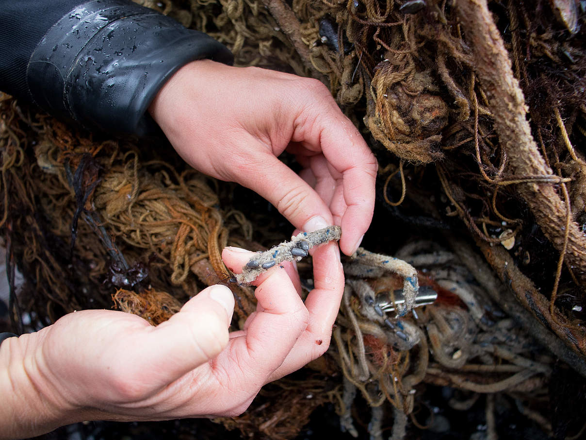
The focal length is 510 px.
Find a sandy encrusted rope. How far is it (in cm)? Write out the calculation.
Location: (286, 253)
Edges: (236, 276), (338, 227)
Size in the image = sqrt((338 - 236)^2 + (276 - 227)^2) = 113 px
Real size: about 6.2 cm
Depth = focal length * real size / size in the image = 510 * 6.2 / 113 = 28.0 cm
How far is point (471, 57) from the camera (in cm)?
25.0
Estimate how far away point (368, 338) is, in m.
0.340
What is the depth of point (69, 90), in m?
0.315
